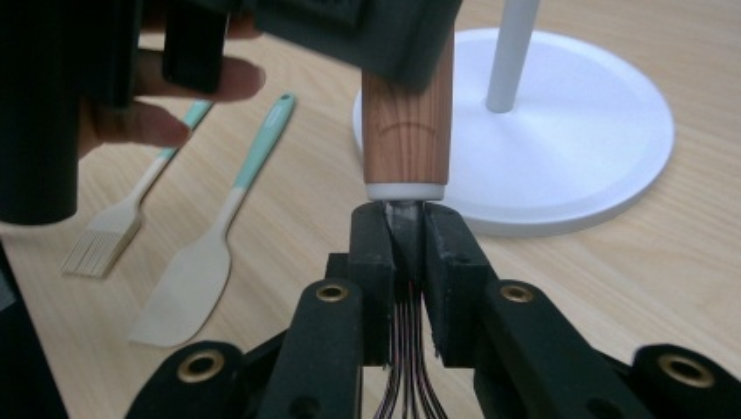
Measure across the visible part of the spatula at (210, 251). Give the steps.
Real span ≈ 18.5 cm
Opposite edges: (157, 345), (291, 111)
Span in the image = √((291 − 157)² + (345 − 111)²) = 270 px
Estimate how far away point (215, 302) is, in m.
0.209
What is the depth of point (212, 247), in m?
0.232
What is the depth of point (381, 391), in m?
0.172
